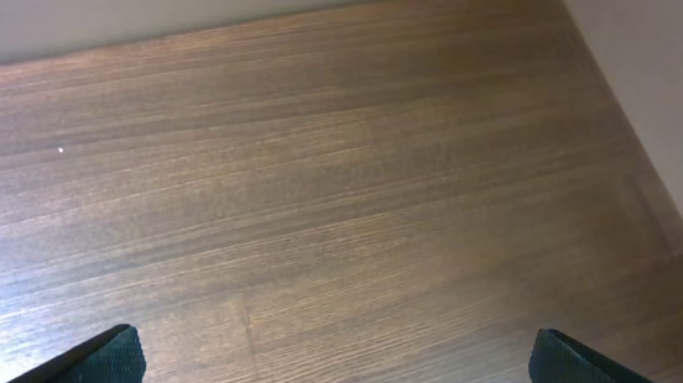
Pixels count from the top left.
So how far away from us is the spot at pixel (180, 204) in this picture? 37.8 cm
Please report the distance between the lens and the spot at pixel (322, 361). 35.2 cm
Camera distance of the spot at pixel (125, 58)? 41.8 cm
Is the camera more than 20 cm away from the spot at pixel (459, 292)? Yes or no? yes
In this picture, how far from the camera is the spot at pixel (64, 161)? 37.6 cm
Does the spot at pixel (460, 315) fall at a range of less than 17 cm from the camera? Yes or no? no
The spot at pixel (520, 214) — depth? 42.5 cm
